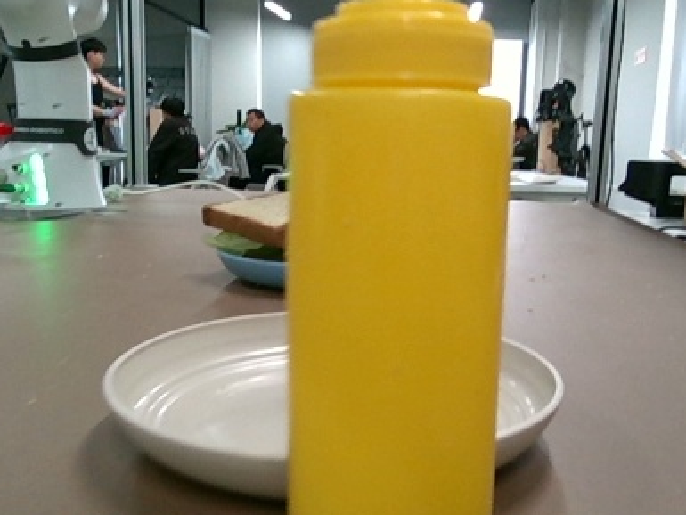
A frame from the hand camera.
Range to pixel <606, 394>? 35.3 centimetres
How far does the camera sit from pixel <97, 457>? 27.3 centimetres
Determine whether pixel <567, 225> or pixel <271, 268> is closer to the camera. Pixel <271, 268>
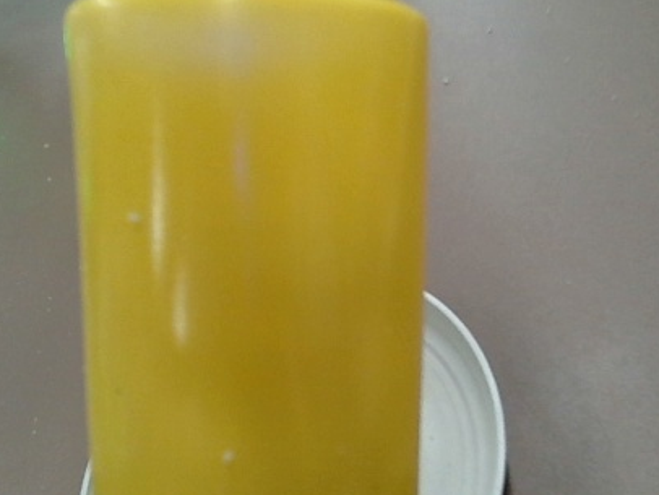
Range to pixel <57, 439>? 35.2 centimetres
How far does the camera sit from pixel <336, 388>? 7.6 centimetres
Determine whether pixel <39, 203> or pixel <109, 362> is closer to the camera. Pixel <109, 362>
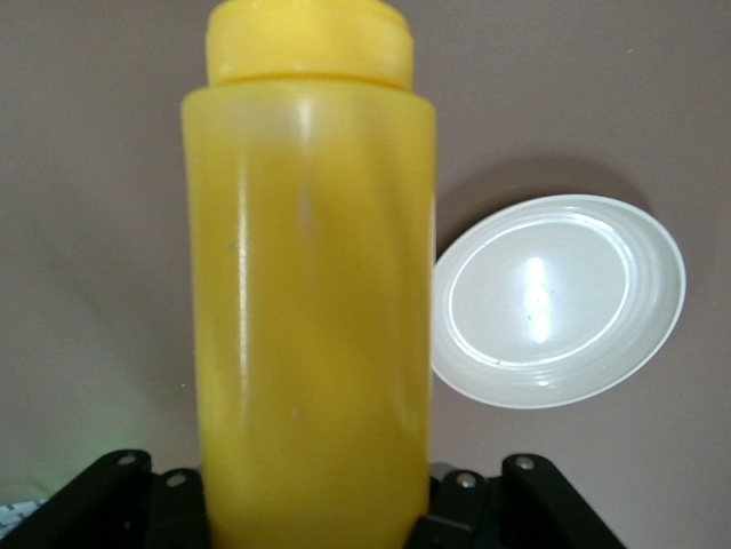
Range to pixel <252, 386>? 7.3 centimetres
How far does the camera sit from pixel <456, 116>? 28.7 centimetres
Determine whether pixel <612, 388> or pixel <411, 313> is closer to the camera. Pixel <411, 313>
